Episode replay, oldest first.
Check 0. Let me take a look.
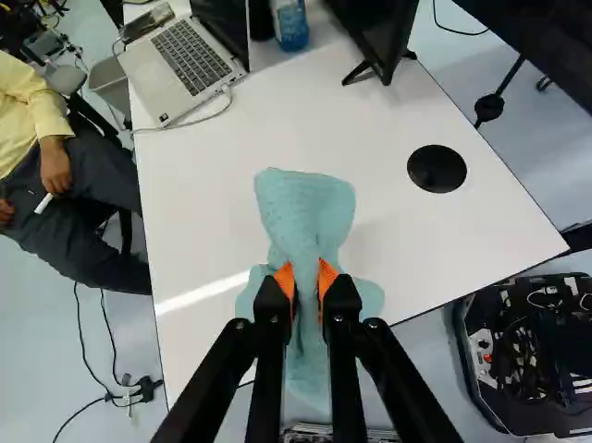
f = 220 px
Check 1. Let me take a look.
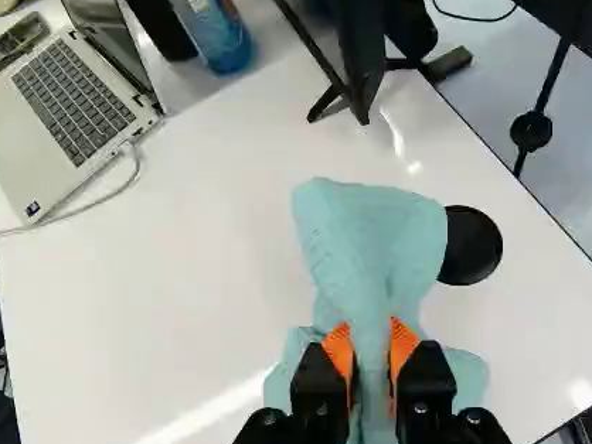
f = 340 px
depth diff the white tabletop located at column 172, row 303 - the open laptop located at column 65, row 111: -0.205 meters.
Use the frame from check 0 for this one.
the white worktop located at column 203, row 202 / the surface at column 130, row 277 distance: 0.656 meters.
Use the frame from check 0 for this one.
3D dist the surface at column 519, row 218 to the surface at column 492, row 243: 0.061 meters.
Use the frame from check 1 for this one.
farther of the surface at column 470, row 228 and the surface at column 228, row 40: The surface at column 228, row 40.
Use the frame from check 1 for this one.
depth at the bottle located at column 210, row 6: 0.480 meters.
